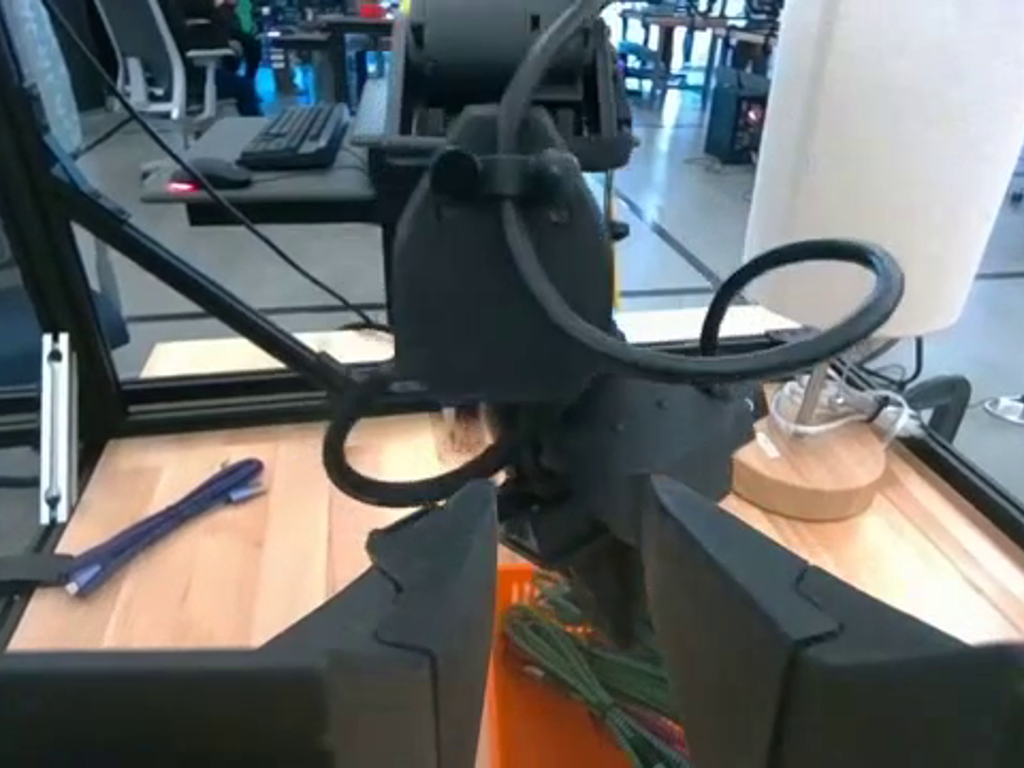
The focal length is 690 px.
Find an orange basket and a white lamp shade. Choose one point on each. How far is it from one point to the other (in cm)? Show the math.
Orange basket: at (545, 734), depth ≈ 38.5 cm
White lamp shade: at (909, 75), depth ≈ 38.7 cm
Difference across the image ≈ 42.4 cm
Depth difference = 38.7 − 38.5 = 0.2 cm
Straight-line distance = √(difference across the image² + depth difference²) = √(42.4² + 0.2²) = 42.4 cm
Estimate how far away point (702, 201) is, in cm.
418.8
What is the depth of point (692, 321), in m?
0.842
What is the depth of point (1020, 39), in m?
0.375
